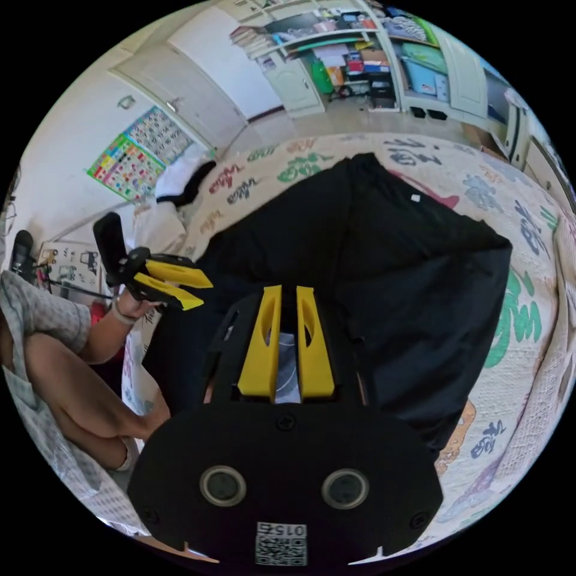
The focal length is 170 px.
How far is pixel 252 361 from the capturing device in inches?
2.74

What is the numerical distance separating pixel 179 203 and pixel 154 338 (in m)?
0.442

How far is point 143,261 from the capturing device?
6.85 inches

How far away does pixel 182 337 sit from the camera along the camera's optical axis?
0.290m

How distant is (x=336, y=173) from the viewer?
0.234 meters

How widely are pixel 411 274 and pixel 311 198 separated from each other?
184 millimetres

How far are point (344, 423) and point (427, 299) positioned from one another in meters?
0.175

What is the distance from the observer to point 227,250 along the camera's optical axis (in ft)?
0.922

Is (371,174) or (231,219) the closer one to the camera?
(371,174)

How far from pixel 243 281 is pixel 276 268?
58 millimetres

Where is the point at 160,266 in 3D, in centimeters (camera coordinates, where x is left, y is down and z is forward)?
(16.5, -3.5, 18.1)

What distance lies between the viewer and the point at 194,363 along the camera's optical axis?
0.261 meters

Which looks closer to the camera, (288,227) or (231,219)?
(288,227)

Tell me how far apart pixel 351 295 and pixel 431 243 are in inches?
4.89

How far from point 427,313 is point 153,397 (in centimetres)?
64.3

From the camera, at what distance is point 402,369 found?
5.61 inches

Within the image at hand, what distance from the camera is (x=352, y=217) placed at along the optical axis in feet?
0.681

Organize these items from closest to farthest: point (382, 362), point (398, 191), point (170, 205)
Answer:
point (382, 362) < point (398, 191) < point (170, 205)

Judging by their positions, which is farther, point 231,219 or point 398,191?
point 231,219

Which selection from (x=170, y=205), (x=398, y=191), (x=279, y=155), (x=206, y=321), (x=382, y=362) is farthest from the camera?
(x=170, y=205)

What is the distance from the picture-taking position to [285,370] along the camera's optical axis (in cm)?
19.3

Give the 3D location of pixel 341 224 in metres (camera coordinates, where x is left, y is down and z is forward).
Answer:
(-0.073, -0.094, 0.211)

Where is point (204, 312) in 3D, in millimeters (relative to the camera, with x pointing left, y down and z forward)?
(147, 34, 275)
